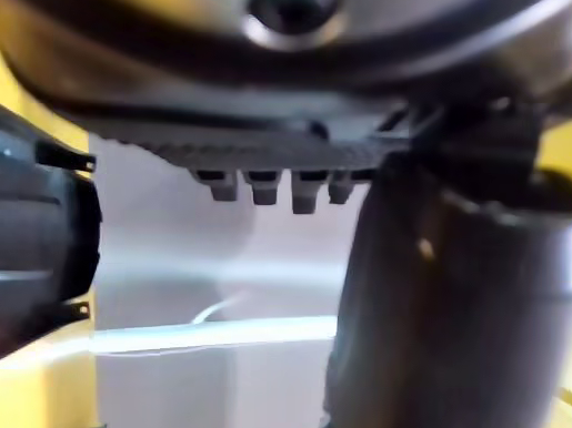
Find the distance between point (x=286, y=50) and point (x=217, y=4). I need it in centimetres. Use a full sentence.
Answer: The straight-line distance between point (x=286, y=50) and point (x=217, y=4) is 0.9cm.
Report the depth value at point (x=519, y=131). I need it in centimetres. Use a full sentence.
Answer: The picture puts point (x=519, y=131) at a depth of 5.2cm.
Can you tell how far point (x=529, y=251) is from the camera (centimetres)? Use a full sentence.
Answer: The range from the camera to point (x=529, y=251) is 3.9cm.
Find the depth of point (x=217, y=4). I need it in centimetres. Use a full sentence.
Answer: The camera sees point (x=217, y=4) at a depth of 4.2cm.
What's the depth to point (x=292, y=20) (centimetres)? Use a full sentence.
Answer: The picture puts point (x=292, y=20) at a depth of 4.3cm.
